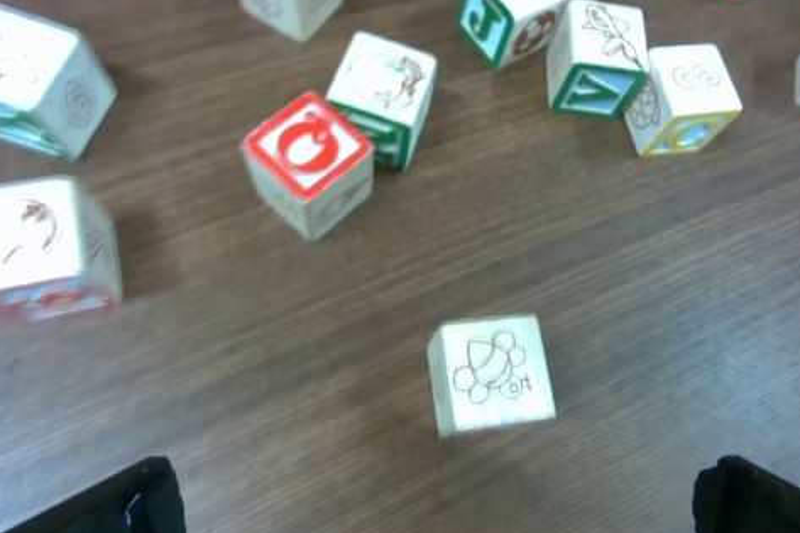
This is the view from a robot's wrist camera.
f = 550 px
[request] Tell me which is closer to the gripper: the pale block at (19, 73) or the pale cube at (384, 78).
[reply] The pale cube.
[request] Approach-axis distance from fingertips to the P-faced cube at (38, 254), please. A rough figure will do. Don't use digits.
[reply] Seven centimetres.
[request] Which side of the fingers is the P-faced cube at (38, 254) on, and how far over? A rough figure will do. Don't use digits.
[reply] Eleven centimetres to the left.
